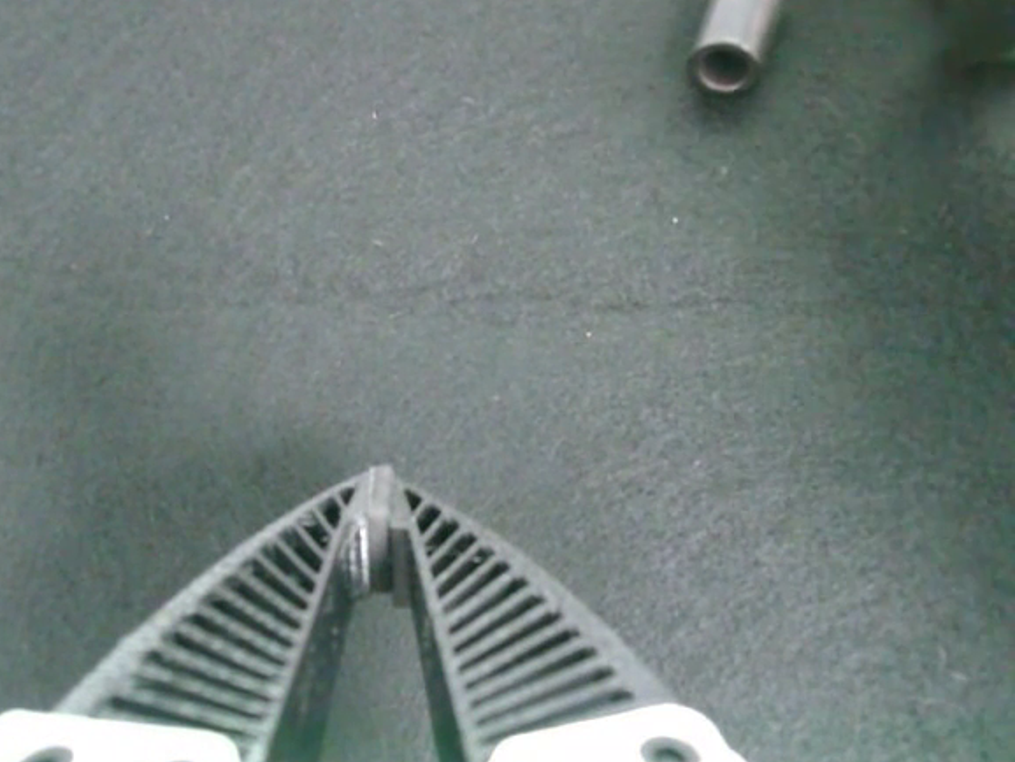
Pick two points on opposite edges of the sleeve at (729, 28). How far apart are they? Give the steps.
Physical size ≈ 1.6 cm
Edge pixels: (702, 19), (770, 43)
Size in pixels = √((770 − 702)² + (43 − 19)²) = 72 px
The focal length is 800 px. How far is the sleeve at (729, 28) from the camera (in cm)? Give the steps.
Distance = focal length × physical size / size in pixels = 800 × 1.6 / 72 = 17.8 cm
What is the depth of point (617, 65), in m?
0.201
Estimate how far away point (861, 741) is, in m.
0.140
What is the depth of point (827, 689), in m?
0.143
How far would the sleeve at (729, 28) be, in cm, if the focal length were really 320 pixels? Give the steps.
Distance = focal length × physical size / size in pixels = 320 × 1.6 / 72 = 7.1 cm
